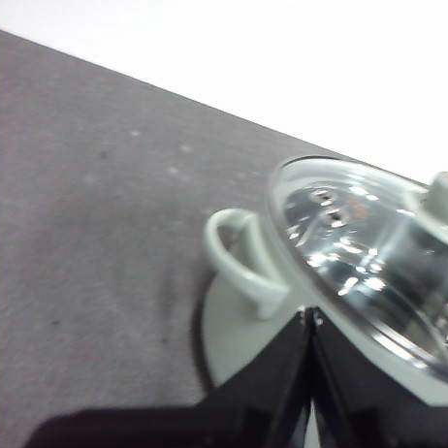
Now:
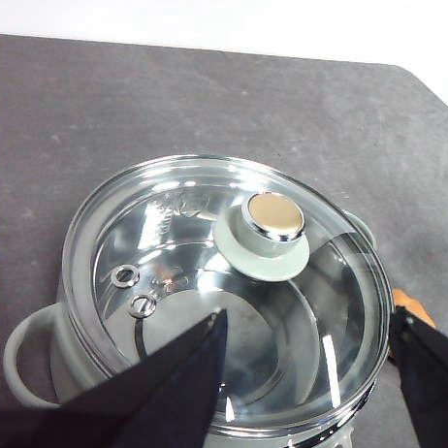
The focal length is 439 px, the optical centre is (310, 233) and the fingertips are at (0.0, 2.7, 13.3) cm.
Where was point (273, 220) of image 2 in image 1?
out of view
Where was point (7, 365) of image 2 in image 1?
[210, 232]
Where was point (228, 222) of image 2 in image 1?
[418, 198]
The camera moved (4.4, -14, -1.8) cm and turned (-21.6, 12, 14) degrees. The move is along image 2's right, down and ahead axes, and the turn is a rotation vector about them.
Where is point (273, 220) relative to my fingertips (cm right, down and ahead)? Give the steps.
Same point in image 1: out of view, so can't triangulate
Depth ≈ 28.1 cm
Right of the camera = (x - centre x) × depth / focal length = (273 - 310) × 28.1 / 439 = -2.4 cm
Down from the camera = (y - centre y) × depth / focal length = (220 - 233) × 28.1 / 439 = -0.8 cm
From the fingertips = (right, down, depth) - fingertips = (-2.4, -0.8, 28.1) - (0.0, 2.7, 13.3) = (-2.4, -3.5, 14.8) cm
Between the fingers? no
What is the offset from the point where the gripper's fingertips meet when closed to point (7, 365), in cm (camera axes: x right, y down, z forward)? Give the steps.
Same point in image 1: (210, 232)
Lens distortion: small
Without the rotation = (210, 232) rotated by (21.6, -12, -14) degrees = (77, 94)
Disparity in y = 94 - 365 = -271 px
Pixels from centre = 94 - 233 = -139 px
Depth = (focal length × move down - pixels from centre × move ahead) / disparity = (439 × (-14) - (-139) × (-1.8)) / (-271) = (-6146 - 250.2) / (-271) = -6396.2 / (-271) = 23.6 cm
Right of the camera = (x - centre x) × depth / focal length = (7 - 310) × 23.6 / 439 = -16.3 cm
Down from the camera = (y - centre y) × depth / focal length = (365 - 233) × 23.6 / 439 = 7.1 cm
From the fingertips = (right, down, depth) - fingertips = (-16.3, 7.1, 23.6) - (0.0, 2.7, 13.3) = (-16.3, 4.4, 10.3) cm
Between the fingers? no
